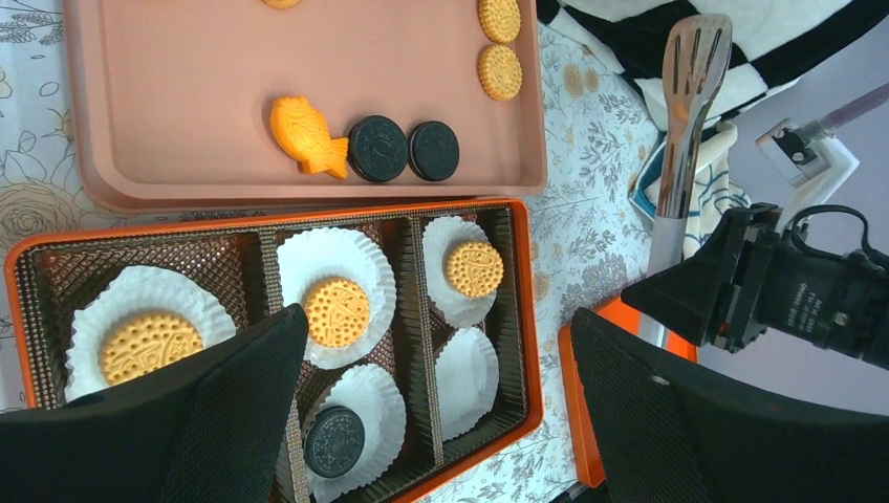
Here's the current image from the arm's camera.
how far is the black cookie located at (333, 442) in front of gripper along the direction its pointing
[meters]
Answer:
About 0.018 m
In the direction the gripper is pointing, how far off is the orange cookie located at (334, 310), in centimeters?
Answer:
About 8.9 cm
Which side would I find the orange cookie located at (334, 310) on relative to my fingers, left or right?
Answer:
Left
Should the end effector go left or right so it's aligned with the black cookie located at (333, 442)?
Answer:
Left
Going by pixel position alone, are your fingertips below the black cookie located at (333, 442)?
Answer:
No
